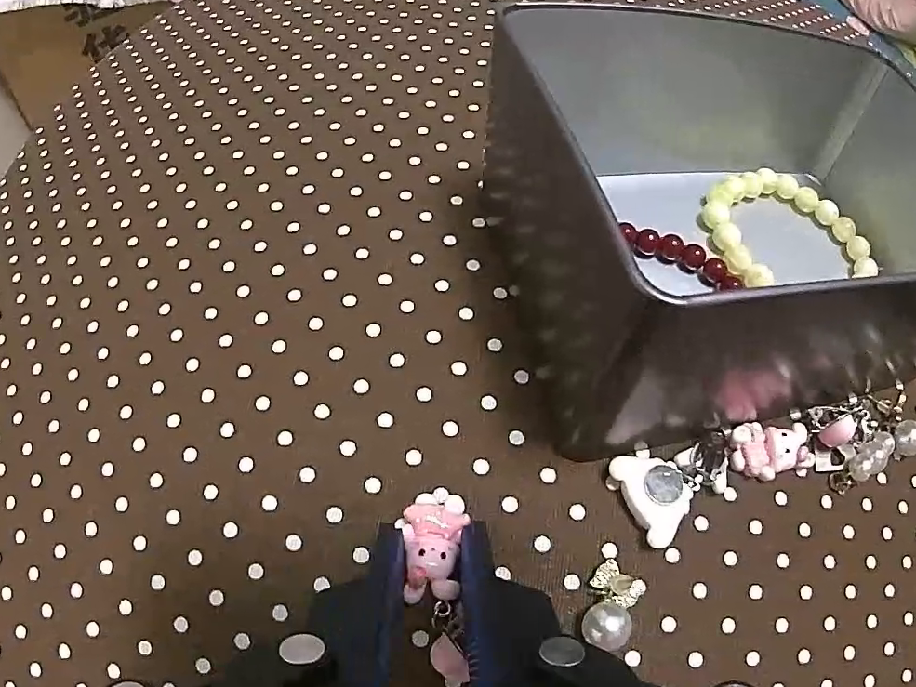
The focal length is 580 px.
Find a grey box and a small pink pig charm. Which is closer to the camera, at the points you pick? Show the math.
Grey box: pixel (621, 112), depth ≈ 15.6 cm
Small pink pig charm: pixel (435, 522), depth ≈ 12.3 cm
Depths: 12.3 < 15.6
Closer to the camera: small pink pig charm
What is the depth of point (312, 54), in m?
0.223
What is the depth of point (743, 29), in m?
0.127
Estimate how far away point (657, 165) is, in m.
0.180
